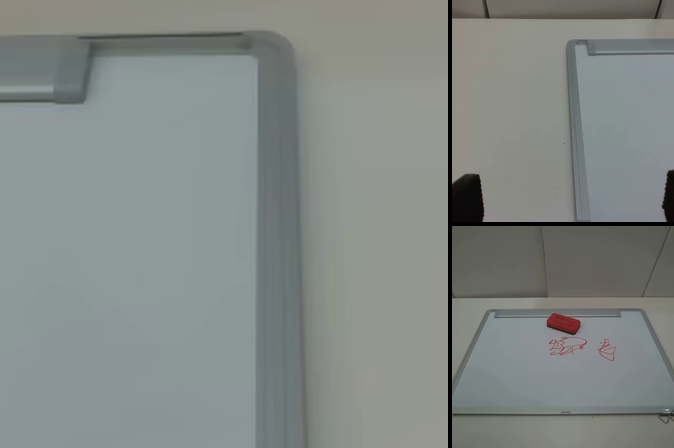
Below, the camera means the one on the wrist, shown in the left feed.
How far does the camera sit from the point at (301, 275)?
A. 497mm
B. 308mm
A
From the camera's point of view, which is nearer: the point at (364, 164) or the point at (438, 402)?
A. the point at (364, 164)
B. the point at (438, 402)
B
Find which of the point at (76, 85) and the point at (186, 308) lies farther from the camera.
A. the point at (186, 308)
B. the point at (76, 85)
B
